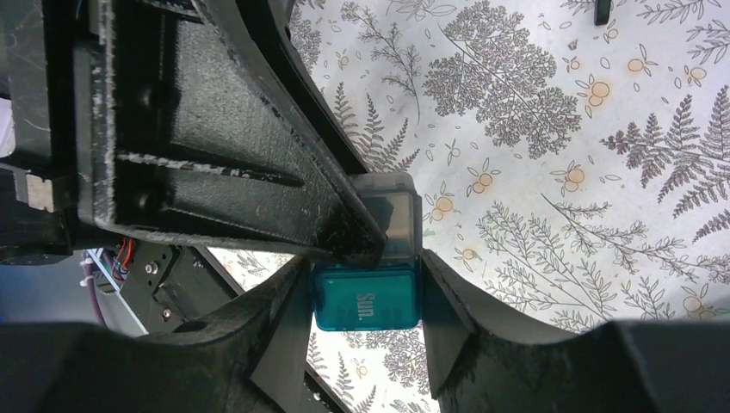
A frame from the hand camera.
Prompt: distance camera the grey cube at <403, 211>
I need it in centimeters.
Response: About 12.0 cm.

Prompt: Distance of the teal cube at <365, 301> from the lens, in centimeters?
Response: About 12.5 cm.

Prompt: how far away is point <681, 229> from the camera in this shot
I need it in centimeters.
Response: About 23.4 cm.

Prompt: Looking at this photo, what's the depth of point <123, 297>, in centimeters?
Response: About 45.7 cm.

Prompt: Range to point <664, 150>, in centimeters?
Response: About 23.7 cm.

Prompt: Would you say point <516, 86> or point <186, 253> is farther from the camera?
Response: Point <186, 253>.

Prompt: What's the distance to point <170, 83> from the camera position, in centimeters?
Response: About 10.2 cm.

